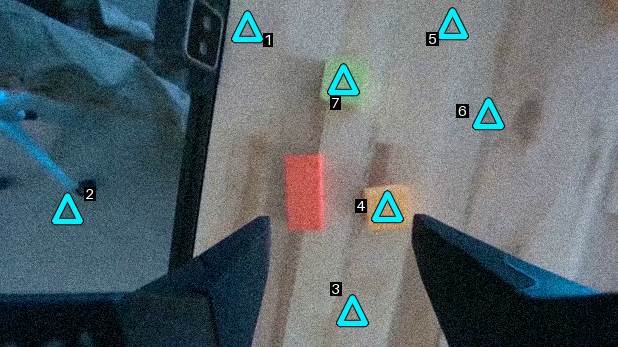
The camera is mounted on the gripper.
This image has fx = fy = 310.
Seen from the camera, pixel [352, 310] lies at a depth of 272mm.
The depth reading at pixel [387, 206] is 231mm.
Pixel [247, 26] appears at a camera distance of 258mm.
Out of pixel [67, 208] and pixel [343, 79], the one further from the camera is pixel [67, 208].
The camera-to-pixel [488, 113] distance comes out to 244mm.
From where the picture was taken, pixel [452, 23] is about 240mm away.
